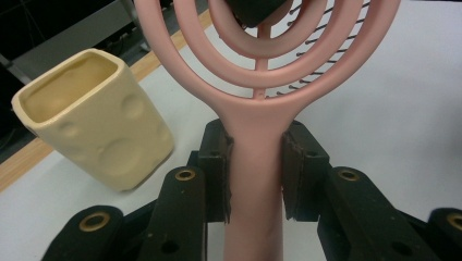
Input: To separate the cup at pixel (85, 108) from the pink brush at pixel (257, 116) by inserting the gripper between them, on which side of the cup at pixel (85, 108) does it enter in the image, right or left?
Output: right
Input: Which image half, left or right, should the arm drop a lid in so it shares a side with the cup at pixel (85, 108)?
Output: left
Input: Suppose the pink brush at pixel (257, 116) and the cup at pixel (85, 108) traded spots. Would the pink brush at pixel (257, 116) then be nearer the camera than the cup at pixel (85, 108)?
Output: no
